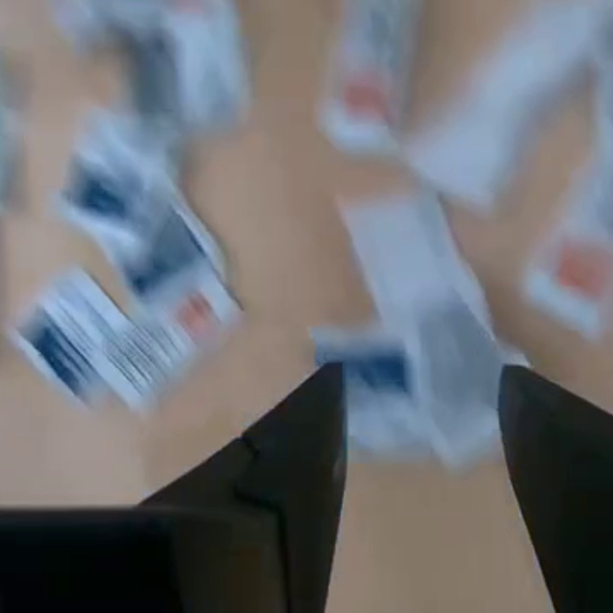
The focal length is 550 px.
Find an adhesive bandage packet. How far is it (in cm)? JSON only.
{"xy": [363, 104], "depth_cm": 20.0}
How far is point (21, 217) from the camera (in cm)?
24.2
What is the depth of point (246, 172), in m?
0.215
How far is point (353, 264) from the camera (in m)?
0.204
